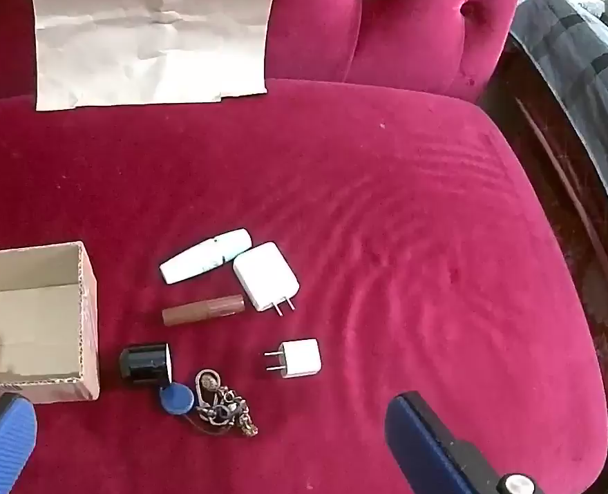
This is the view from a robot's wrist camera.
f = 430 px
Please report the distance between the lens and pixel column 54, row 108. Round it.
Approximately 46 cm
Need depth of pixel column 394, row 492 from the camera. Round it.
Approximately 32 cm
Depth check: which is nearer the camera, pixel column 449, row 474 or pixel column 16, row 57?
Pixel column 449, row 474
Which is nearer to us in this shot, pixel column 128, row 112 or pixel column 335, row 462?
Pixel column 335, row 462
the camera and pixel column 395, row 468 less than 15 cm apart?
No
